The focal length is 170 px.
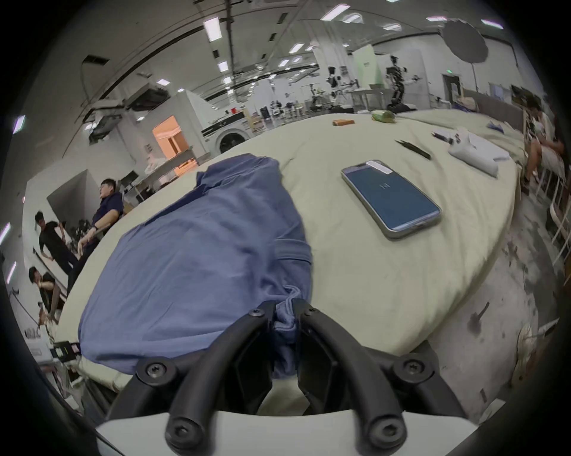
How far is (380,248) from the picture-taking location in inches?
5.47

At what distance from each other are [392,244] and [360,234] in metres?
0.03

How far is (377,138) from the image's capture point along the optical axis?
0.35 metres

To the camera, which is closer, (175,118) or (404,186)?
(404,186)

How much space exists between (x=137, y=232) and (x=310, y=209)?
55.5 centimetres

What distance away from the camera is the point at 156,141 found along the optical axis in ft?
16.12

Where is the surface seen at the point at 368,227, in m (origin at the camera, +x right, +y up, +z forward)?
(0.085, 0.001, 0.160)

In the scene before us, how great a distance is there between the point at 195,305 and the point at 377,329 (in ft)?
0.58

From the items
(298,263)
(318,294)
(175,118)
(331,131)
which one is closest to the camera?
(318,294)

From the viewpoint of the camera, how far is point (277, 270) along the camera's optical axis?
15.8 cm

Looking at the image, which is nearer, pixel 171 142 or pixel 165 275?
pixel 165 275

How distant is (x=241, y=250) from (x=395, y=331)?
0.572 feet

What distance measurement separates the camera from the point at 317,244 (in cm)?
16.9

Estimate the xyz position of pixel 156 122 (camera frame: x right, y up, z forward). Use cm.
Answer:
(-513.0, 423.2, 452.0)

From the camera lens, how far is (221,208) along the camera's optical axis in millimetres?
291

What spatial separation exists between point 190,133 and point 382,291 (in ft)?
24.51

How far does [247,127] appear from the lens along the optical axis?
181.6cm

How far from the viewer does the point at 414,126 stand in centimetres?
38.0

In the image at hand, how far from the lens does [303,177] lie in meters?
0.29

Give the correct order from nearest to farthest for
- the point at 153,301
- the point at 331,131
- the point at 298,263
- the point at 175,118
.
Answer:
the point at 298,263, the point at 153,301, the point at 331,131, the point at 175,118

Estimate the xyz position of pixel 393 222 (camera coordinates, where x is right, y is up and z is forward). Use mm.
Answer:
(105, 6, 144)

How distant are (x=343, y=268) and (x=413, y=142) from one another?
35.8cm

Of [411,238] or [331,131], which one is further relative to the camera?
[331,131]
